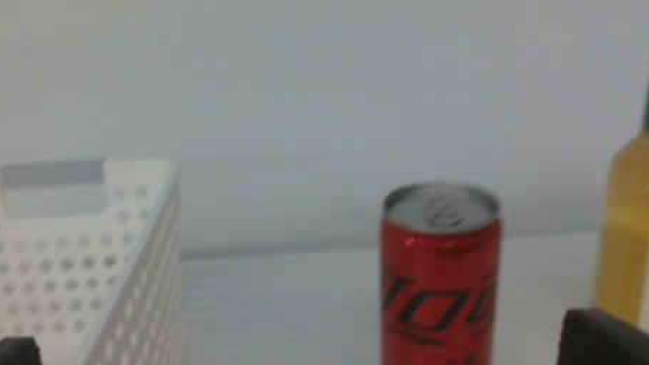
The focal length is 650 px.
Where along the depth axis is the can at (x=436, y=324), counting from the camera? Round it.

0.30 metres

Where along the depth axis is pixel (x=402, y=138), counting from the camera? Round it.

0.59 metres

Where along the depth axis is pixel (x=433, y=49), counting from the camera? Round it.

0.56 metres

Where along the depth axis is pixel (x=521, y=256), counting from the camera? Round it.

0.57 metres

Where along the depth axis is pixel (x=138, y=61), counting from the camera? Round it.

0.54 metres

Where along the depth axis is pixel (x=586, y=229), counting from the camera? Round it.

0.64 metres

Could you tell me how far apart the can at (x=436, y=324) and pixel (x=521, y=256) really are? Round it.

0.29 metres

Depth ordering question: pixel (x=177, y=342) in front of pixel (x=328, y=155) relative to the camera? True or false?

True

